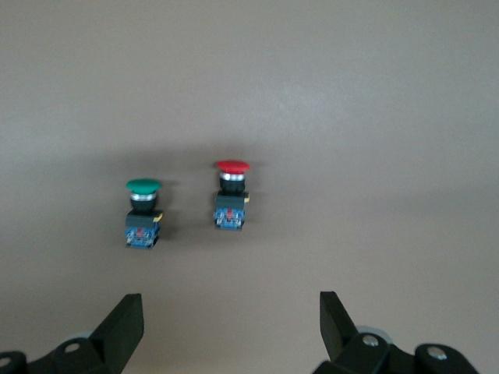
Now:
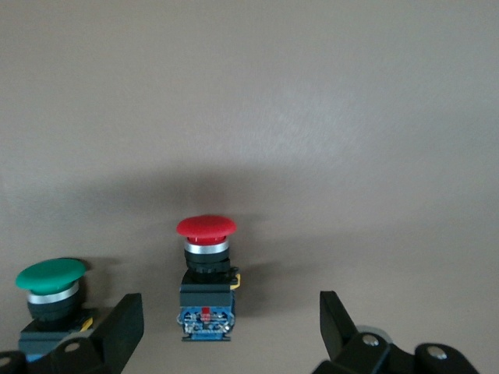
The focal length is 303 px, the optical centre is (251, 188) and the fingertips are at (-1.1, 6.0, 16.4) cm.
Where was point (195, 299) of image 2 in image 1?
[224, 204]
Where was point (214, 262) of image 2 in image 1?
[236, 185]
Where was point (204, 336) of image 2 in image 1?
[227, 227]
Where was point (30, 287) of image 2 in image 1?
[134, 189]
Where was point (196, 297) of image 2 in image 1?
[224, 203]
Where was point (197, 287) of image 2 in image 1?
[225, 197]
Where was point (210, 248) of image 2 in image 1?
[235, 177]
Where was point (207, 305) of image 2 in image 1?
[230, 207]
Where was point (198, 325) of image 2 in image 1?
[224, 219]
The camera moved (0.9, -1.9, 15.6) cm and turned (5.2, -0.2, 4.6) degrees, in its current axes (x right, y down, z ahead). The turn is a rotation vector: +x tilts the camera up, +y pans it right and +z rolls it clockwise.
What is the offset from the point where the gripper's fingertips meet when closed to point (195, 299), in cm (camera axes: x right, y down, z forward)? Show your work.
Same point in image 1: (224, 204)
Lens distortion: small
Without the rotation = (224, 204) rotated by (-5.2, 0.2, -4.6) degrees = (227, 234)
Disparity in y = 234 - 299 = -65 px
Pixels from centre = 234 - 188 = 46 px
Depth = (focal length * move down - pixels from centre * move ahead) / disparity = (303 * (-1.9) - 46 * 15.6) / (-65) = (-575.7 - 717.6) / (-65) = -1293.3 / (-65) = 19.9 cm
Right of the camera = (x - centre x) * depth / focal length = (195 - 251) * 19.9 / 303 = -3.7 cm
Down from the camera = (y - centre y) * depth / focal length = (299 - 188) * 19.9 / 303 = 7.3 cm
From the fingertips = (right, down, depth) - fingertips = (-3.7, 7.3, 19.9) - (-1.1, 6.0, 16.4) = (-2.6, 1.3, 3.5) cm
Between the fingers? no
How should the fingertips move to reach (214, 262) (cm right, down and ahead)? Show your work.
Same point in image 1: (236, 185)
Lens distortion: small
Without the rotation = (236, 185) rotated by (-5.2, 0.2, -4.6) degrees = (238, 214)
Disparity in y = 214 - 262 = -48 px
Pixels from centre = 214 - 188 = 26 px
Depth = (focal length * move down - pixels from centre * move ahead) / disparity = (303 * (-1.9) - 26 * 15.6) / (-48) = (-575.7 - 405.6) / (-48) = -981.3 / (-48) = 20.4 cm
Right of the camera = (x - centre x) * depth / focal length = (214 - 251) * 20.4 / 303 = -2.5 cm
Down from the camera = (y - centre y) * depth / focal length = (262 - 188) * 20.4 / 303 = 5.0 cm
From the fingertips = (right, down, depth) - fingertips = (-2.5, 5.0, 20.4) - (-1.1, 6.0, 16.4) = (-1.4, -1.0, 4.0) cm
Between the fingers? no
